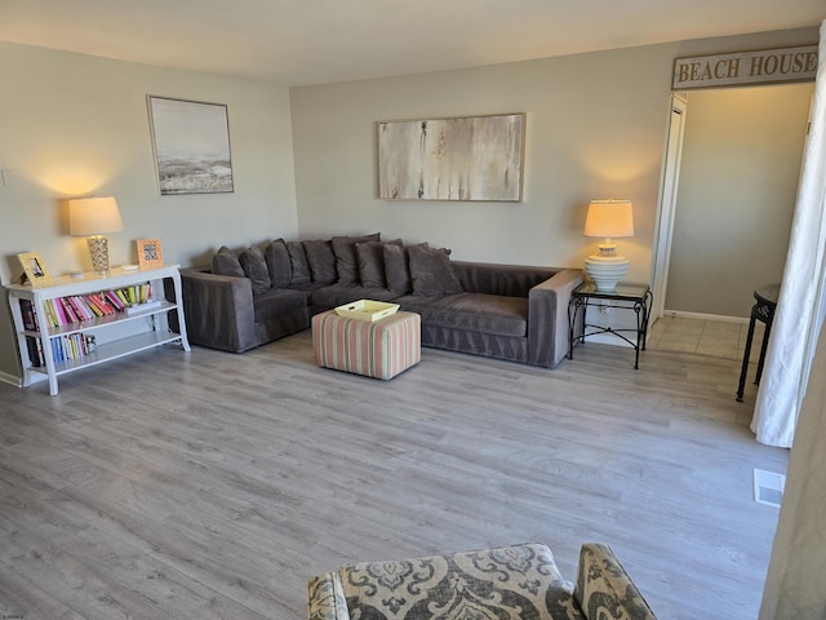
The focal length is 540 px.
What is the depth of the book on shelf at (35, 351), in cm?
410.9
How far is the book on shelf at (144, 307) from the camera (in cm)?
468.4
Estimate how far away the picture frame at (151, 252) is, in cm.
480.9
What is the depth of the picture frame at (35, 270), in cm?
405.1
